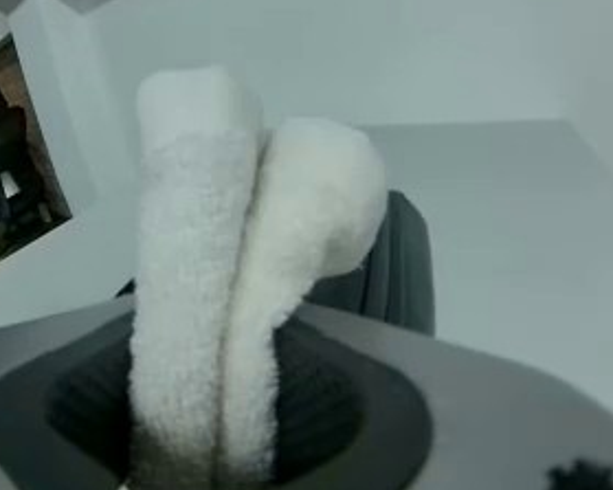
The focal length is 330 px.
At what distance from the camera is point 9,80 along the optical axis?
1494 mm

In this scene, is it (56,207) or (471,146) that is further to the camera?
(56,207)

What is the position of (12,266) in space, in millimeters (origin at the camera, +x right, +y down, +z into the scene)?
(-548, 85, 500)

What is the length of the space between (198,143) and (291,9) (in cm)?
88.7

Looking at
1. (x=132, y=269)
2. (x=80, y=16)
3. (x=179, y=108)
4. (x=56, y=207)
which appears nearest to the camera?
(x=179, y=108)

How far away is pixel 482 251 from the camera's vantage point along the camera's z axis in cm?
43.9

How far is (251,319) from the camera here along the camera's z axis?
86 millimetres

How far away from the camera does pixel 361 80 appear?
813mm

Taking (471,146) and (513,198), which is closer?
(513,198)

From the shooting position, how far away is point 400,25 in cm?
69.1

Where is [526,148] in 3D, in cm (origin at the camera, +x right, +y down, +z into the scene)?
(45.3, -16.3, 63.3)

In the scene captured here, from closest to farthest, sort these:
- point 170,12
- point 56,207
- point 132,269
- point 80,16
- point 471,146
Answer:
point 132,269, point 471,146, point 170,12, point 80,16, point 56,207

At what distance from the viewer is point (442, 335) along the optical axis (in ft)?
1.157

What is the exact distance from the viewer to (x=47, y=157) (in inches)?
68.24

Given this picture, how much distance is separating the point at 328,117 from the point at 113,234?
2.149ft

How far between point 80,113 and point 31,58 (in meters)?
0.389

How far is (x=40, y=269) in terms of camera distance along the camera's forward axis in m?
0.492

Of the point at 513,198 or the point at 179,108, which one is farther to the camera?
the point at 513,198

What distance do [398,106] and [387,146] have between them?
0.161 m

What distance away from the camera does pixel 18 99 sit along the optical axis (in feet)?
5.139

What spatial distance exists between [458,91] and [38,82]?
1.651 m

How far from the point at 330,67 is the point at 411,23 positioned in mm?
240

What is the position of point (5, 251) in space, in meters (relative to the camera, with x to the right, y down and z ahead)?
(-2.045, 0.204, 1.783)
